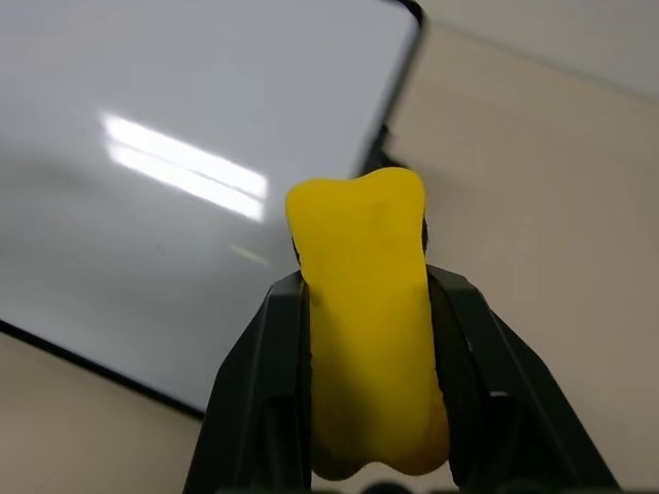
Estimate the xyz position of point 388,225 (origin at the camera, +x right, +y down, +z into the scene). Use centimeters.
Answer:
(1.5, -0.5, 9.5)

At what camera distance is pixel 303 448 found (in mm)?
66

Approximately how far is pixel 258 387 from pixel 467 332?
0.037 m

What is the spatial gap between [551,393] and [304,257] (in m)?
0.055

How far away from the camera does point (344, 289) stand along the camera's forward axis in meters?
0.090

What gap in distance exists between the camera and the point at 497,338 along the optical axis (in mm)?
70

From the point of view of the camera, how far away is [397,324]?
8.6cm

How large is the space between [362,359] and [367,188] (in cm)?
4.1

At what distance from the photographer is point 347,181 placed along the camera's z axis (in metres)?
0.101

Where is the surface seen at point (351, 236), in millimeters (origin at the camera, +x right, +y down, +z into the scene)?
(6, -2, 94)

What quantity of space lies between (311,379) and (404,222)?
4.1 centimetres

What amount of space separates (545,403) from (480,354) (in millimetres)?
12

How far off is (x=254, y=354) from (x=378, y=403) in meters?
0.029

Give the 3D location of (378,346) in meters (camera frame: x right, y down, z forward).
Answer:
(0.011, 0.021, 0.085)

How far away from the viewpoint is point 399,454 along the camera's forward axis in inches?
3.16

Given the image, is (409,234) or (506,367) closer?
(506,367)

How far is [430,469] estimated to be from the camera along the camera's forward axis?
8.0 centimetres

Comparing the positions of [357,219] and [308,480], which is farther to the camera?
[357,219]

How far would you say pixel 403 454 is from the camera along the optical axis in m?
0.080

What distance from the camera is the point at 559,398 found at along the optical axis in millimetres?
64
